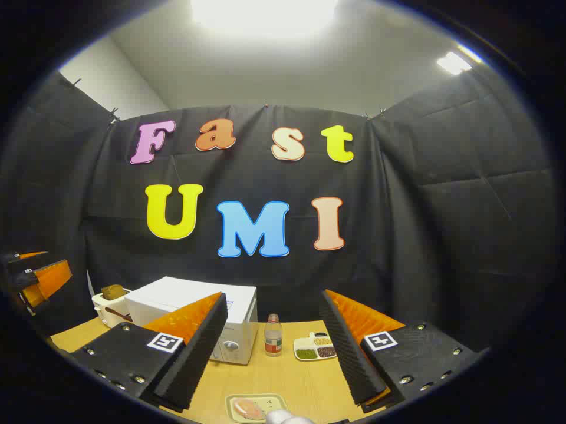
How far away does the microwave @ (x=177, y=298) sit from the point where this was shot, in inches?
18.6 in.
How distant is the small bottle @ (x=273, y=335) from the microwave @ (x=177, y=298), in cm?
33.1 cm.
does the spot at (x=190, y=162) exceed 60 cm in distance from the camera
Yes.
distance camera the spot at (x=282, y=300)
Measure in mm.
839 mm.
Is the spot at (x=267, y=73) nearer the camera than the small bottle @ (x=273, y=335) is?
No.
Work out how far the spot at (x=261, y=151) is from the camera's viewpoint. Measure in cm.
92.3 cm.
